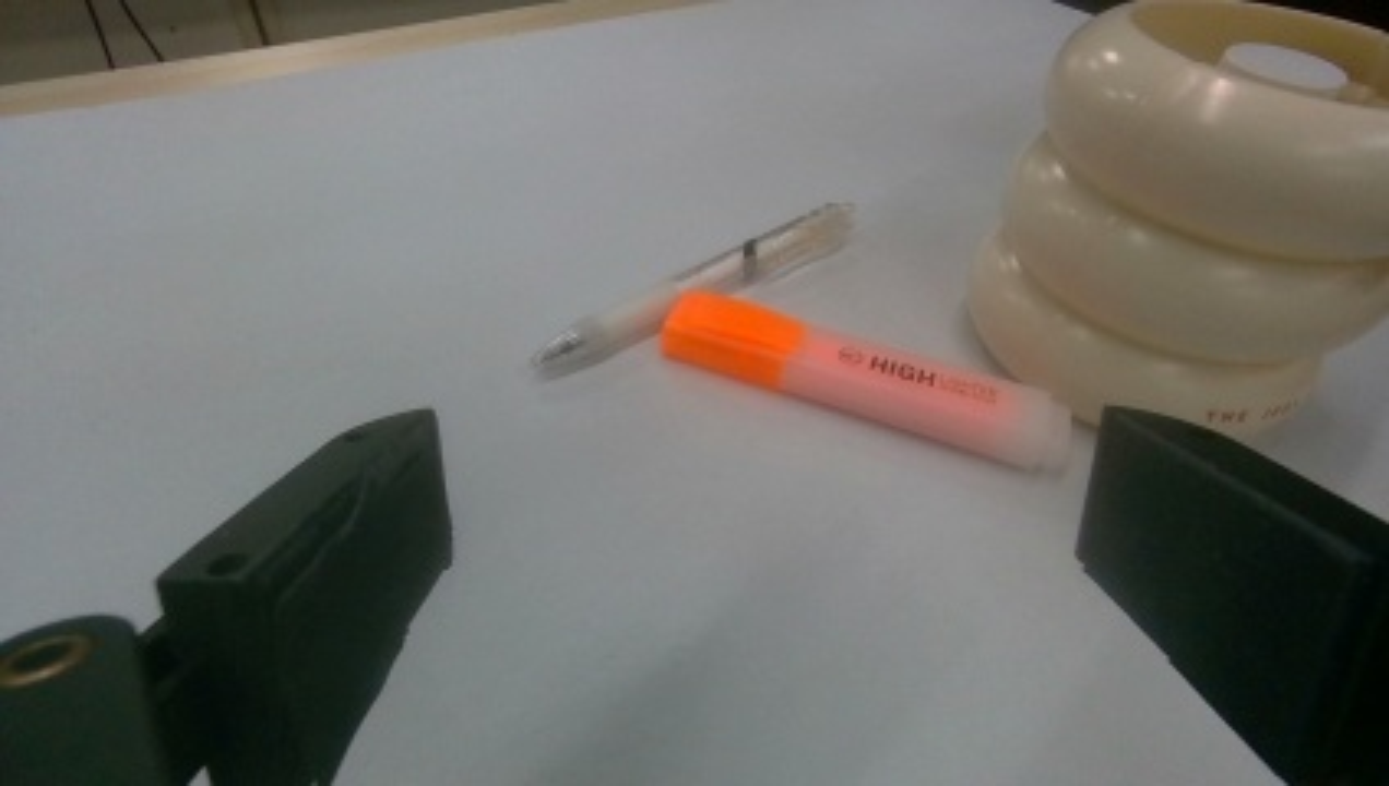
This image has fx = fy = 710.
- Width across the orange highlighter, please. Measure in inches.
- 0.9 inches.
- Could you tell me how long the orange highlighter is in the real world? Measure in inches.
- 4.8 inches.
